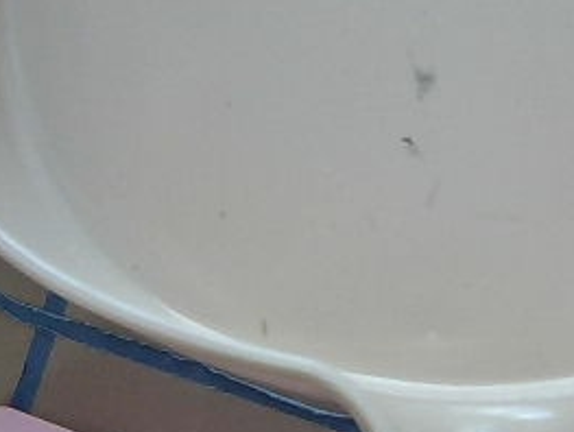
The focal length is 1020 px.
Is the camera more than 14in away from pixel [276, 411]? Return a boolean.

True

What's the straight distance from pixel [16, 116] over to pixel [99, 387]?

Around 28.4cm.

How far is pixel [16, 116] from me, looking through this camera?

Around 21.9cm.

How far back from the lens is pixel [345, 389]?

Around 15.8cm.

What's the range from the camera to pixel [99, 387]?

Around 48.4cm.

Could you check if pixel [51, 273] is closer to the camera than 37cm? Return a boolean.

True

